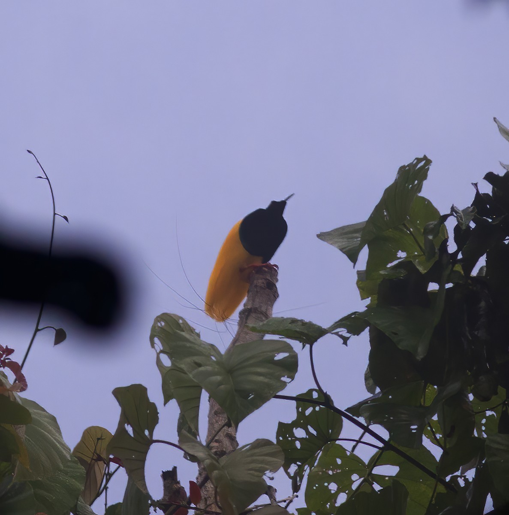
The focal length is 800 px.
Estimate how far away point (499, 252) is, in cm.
130.0
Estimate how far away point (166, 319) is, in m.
1.383
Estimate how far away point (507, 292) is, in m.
1.293
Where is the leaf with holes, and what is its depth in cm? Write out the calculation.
Location: (174, 374)
Endpoints: (170, 313), (193, 431)
Size in the image = sqrt((193 - 170)^2 + (431 - 313)^2) = 120 px
Actual size: about 20.1 cm
Depth = focal length * actual size / size in the image = 800 * 20.1 / 120 = 134.0 cm
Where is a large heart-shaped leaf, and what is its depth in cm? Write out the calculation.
Location: (225, 371)
Endpoints: (160, 352), (285, 384)
Size in the image = sqrt((285 - 160)^2 + (384 - 352)^2) = 129 px
Actual size: about 20.9 cm
Depth = focal length * actual size / size in the image = 800 * 20.9 / 129 = 129.6 cm
